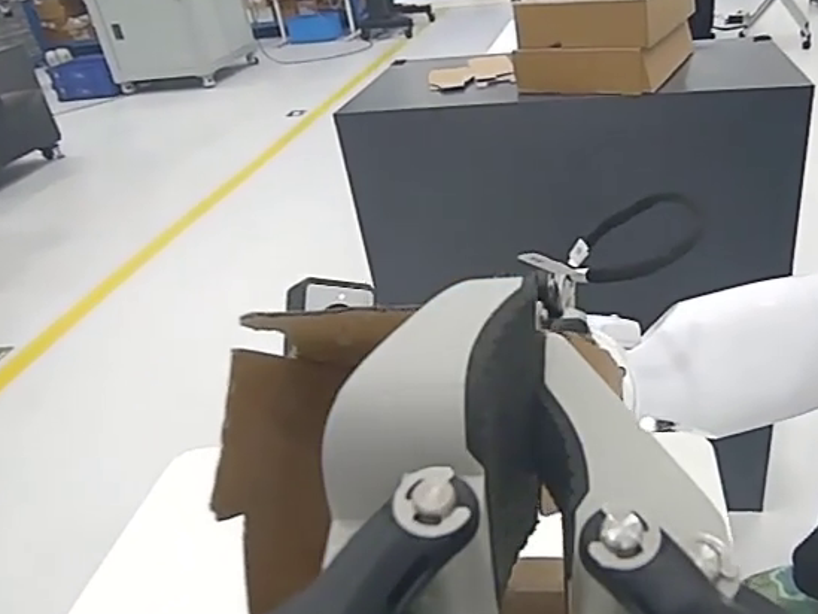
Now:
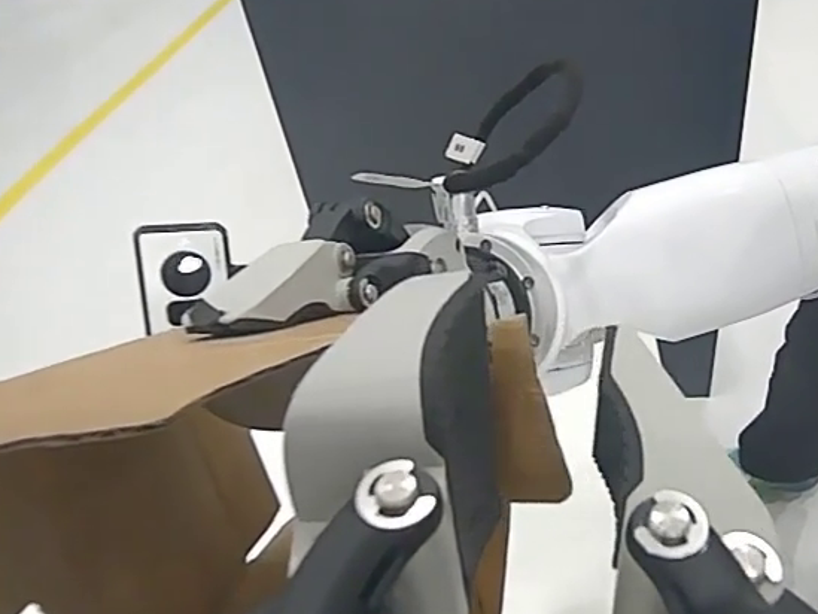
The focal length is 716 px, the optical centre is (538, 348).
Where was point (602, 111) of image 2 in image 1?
[661, 232]
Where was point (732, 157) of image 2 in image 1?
[778, 275]
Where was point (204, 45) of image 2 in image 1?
[286, 161]
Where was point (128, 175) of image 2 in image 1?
[208, 275]
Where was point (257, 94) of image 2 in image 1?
[330, 206]
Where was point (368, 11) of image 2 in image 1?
[450, 139]
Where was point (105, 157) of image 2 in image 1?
[187, 258]
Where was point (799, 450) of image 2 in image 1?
out of view
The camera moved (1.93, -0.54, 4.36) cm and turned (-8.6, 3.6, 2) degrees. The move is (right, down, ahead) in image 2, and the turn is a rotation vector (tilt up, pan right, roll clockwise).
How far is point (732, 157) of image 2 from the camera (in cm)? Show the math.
Same point in image 1: (778, 275)
Lens distortion: small
With the camera's turn undone = (778, 275) rotated by (8.6, -3.6, -2) degrees = (730, 159)
Parallax in x = 730 - 732 = -2 px, too small to triangulate
Estimated depth ~ 111.6 cm
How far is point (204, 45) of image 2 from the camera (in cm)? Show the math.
Same point in image 1: (286, 161)
Lens distortion: small
With the camera's turn undone = (286, 161) rotated by (8.6, -3.6, -2) degrees = (210, 45)
Parallax in x = 210 - 204 = 6 px, too small to triangulate
Estimated depth ~ 331.7 cm
